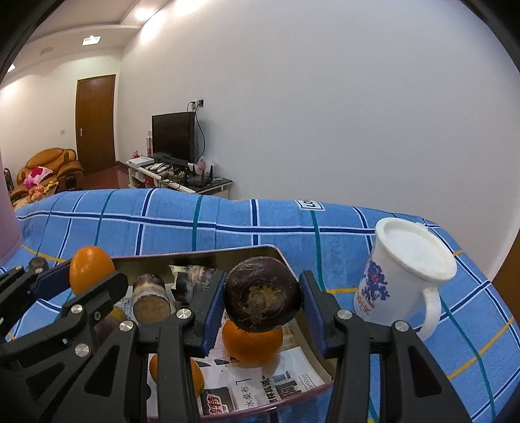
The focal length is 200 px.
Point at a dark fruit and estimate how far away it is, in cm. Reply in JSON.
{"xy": [262, 294], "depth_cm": 9.9}
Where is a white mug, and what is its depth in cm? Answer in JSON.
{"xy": [409, 265], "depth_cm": 12.2}
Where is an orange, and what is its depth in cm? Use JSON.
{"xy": [255, 348], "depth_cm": 12.5}
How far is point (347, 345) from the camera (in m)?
0.058
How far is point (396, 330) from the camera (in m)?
0.060
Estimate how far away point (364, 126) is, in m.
0.862
